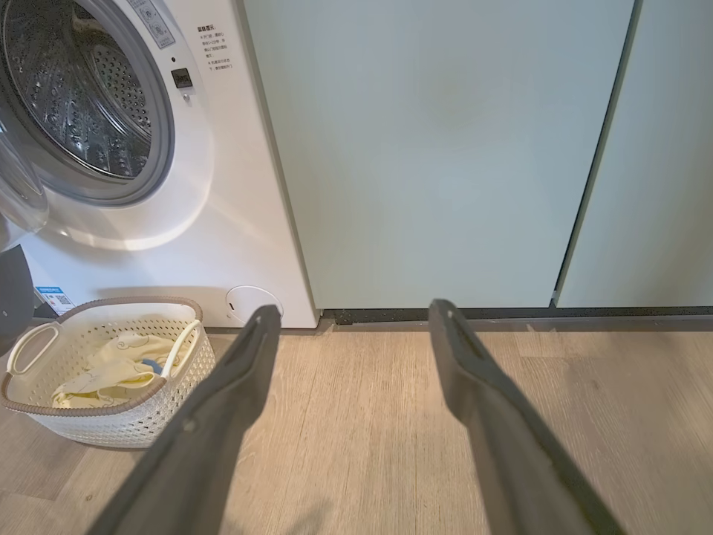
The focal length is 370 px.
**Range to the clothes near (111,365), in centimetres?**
57.2 cm, roughly.

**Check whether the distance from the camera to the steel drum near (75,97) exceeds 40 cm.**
yes

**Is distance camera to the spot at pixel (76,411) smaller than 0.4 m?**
no

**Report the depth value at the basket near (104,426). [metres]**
It's roughly 0.516 m from the lens.

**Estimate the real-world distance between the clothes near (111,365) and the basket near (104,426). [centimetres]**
I get 9.6 cm.

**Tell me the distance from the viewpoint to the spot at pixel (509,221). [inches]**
Its depth is about 21.0 in.

